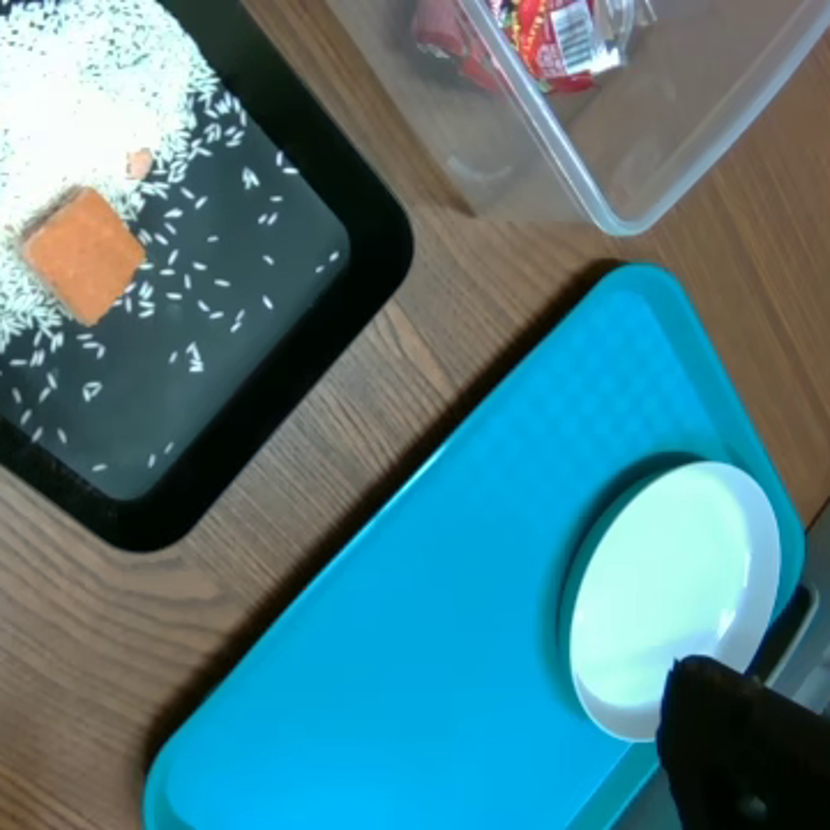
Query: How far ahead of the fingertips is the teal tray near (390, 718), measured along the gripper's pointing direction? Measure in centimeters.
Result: 23.0 centimetres
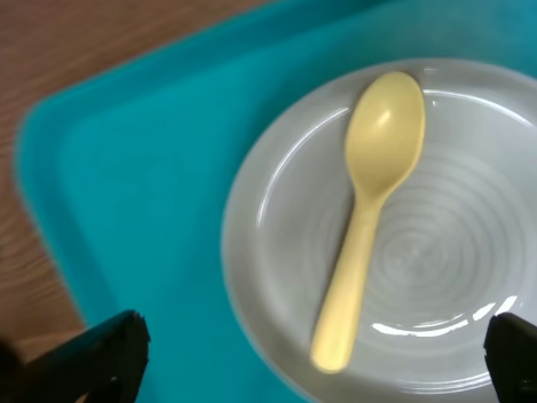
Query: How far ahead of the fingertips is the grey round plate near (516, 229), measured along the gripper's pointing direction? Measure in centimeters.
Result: 7.8 centimetres
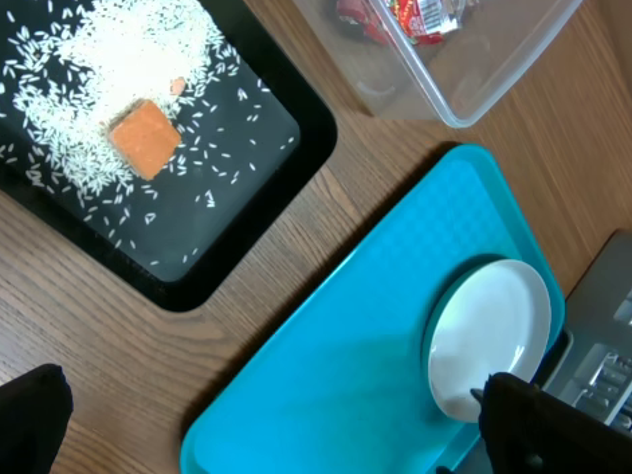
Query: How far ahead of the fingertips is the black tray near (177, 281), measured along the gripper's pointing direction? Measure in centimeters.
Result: 21.4 centimetres
